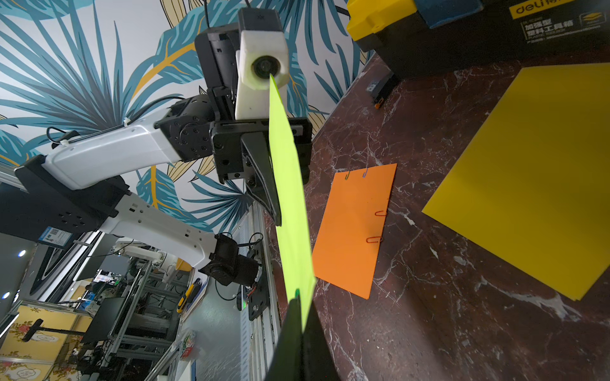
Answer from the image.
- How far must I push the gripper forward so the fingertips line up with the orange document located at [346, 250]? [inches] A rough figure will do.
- 9 in
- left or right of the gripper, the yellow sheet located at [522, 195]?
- Right
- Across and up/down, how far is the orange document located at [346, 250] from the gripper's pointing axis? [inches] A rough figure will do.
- 3 in to the right and 7 in down
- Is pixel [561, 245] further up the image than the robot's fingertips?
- Yes
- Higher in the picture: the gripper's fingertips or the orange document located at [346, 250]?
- The orange document located at [346, 250]
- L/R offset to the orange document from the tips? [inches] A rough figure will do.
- 3 in to the right
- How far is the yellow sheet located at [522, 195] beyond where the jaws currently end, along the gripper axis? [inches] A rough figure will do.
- 5 in
